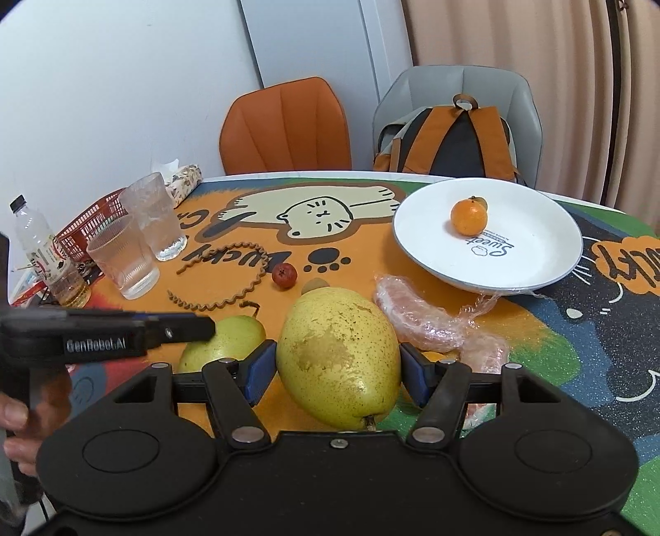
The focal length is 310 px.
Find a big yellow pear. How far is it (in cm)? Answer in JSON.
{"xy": [338, 354], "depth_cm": 11.1}
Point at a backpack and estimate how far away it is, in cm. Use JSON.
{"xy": [451, 139], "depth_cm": 63.7}
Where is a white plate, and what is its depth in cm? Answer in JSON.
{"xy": [532, 247], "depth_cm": 29.1}
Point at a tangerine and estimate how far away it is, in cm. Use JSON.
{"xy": [469, 217], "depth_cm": 31.0}
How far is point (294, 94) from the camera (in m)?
0.98
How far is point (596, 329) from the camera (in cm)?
20.3
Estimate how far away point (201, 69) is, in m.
0.84
